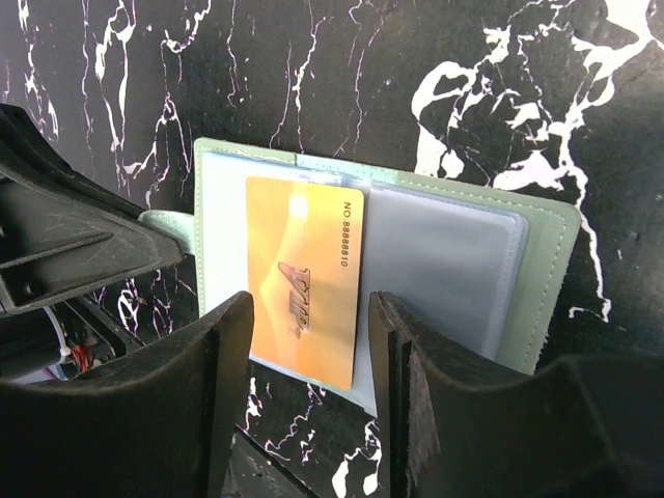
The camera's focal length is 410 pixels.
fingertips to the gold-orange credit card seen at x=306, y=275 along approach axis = 17 millimeters
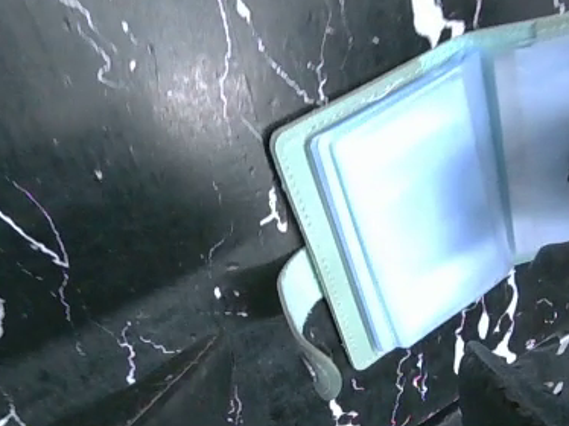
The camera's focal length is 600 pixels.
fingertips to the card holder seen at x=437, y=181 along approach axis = 78 millimeters
